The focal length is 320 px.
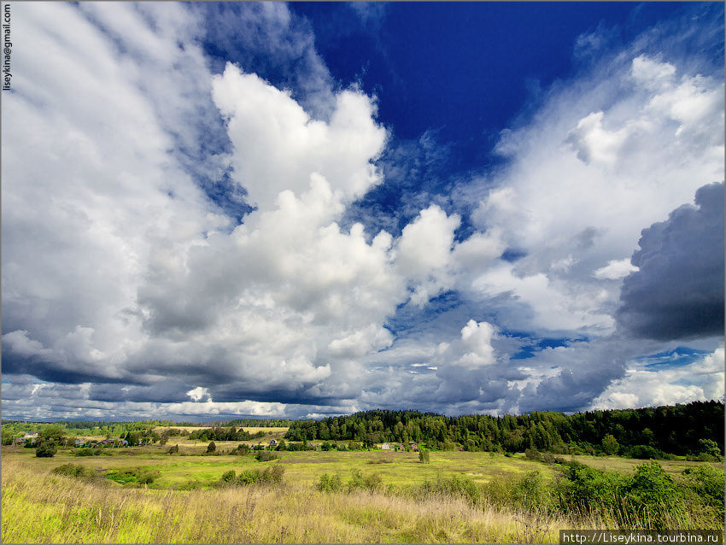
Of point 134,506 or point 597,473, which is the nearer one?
point 134,506

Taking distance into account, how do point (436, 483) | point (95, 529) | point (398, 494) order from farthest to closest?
point (436, 483) > point (398, 494) > point (95, 529)

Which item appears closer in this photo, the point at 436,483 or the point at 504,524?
the point at 504,524

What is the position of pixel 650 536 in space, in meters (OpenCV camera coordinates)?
(12.17, 11.15, 13.59)

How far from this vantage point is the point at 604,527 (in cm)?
1382

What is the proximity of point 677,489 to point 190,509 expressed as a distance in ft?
88.2

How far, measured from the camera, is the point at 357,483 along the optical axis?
47.3 meters

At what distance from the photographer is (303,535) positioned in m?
10.4

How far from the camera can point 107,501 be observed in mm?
13719

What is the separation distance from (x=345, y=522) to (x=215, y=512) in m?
4.96

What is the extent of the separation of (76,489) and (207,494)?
20.1 feet

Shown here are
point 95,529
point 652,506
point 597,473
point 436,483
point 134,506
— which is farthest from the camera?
point 436,483

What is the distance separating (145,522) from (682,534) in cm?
2136

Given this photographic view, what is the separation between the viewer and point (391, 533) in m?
12.4

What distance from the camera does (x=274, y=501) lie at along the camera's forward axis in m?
14.8

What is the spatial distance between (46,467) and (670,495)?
133 feet

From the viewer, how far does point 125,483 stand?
5422 centimetres

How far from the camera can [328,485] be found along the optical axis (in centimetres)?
3984

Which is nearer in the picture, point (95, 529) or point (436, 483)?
point (95, 529)

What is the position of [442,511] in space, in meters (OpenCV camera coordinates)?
(3.33, 10.05, 13.52)

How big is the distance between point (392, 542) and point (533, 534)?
4996mm

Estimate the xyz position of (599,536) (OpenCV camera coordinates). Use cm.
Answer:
(904, 1012, 1228)

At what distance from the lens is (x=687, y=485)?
21.0 metres
